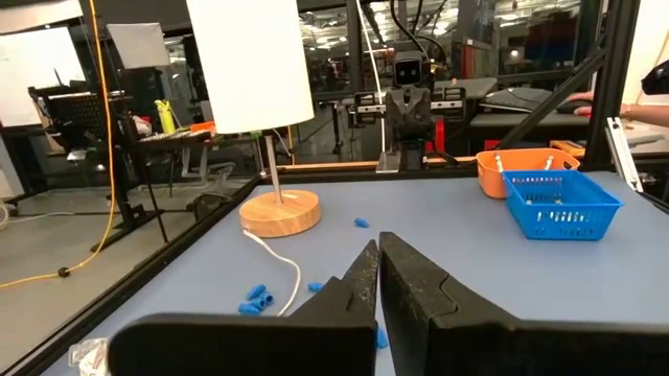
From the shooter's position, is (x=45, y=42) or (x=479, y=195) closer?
(x=479, y=195)

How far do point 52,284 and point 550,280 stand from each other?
259.8 centimetres

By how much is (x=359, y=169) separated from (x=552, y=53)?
3.241 meters

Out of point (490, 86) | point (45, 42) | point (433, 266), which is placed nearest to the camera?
point (433, 266)

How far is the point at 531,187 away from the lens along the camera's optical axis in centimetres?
56.3

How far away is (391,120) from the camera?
55.9 cm

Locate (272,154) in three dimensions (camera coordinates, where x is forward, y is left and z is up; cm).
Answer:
(55.1, 10.6, 6.1)

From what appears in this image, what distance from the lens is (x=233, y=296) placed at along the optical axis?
0.401 meters

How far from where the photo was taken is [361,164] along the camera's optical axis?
2.782 feet

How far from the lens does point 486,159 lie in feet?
2.150

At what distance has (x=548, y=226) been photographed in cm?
44.4

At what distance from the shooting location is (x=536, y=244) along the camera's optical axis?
44.4 cm

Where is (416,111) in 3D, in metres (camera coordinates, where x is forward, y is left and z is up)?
(0.536, -0.125, 0.127)

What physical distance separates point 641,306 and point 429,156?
1.647 feet

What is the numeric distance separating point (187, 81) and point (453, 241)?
325.4 centimetres

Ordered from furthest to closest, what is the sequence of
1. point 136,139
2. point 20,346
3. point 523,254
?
point 136,139 → point 20,346 → point 523,254

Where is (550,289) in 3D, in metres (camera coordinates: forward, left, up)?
(0.359, -0.227, -0.105)

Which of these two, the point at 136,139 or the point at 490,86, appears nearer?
the point at 490,86

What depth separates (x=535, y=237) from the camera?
1.500 feet

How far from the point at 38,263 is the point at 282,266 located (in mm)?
2722

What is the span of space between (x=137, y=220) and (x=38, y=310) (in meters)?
1.057

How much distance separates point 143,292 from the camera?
42.4 centimetres

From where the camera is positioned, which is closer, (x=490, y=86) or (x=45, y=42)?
(x=490, y=86)
